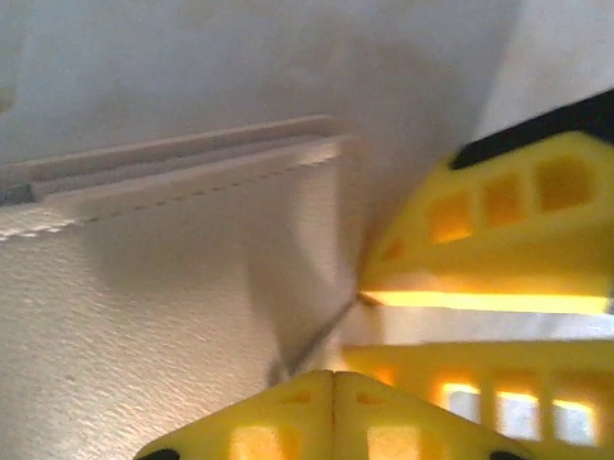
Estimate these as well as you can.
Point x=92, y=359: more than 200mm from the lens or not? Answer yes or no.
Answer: No.
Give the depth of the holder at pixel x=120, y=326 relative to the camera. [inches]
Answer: Roughly 3.5in.
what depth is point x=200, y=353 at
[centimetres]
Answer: Roughly 9.9cm.
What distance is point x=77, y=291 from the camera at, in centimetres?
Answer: Roughly 8.4cm.
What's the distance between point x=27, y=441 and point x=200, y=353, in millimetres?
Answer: Roughly 32mm.
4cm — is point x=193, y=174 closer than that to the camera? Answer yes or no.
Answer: No.
